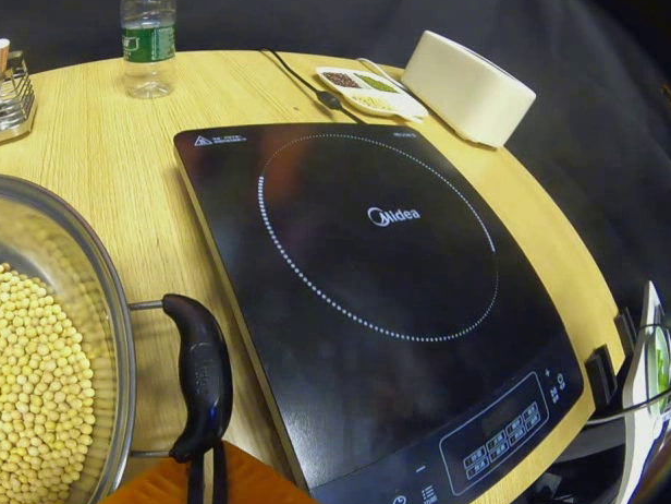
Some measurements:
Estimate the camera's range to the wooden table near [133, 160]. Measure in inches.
~10.0 inches
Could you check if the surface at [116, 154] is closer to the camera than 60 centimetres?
yes
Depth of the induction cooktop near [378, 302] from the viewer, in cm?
~19.0 centimetres
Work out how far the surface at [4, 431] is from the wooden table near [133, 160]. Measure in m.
~0.257 metres
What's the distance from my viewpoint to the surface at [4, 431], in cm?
~9.1 centimetres
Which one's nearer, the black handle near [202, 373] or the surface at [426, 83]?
the black handle near [202, 373]
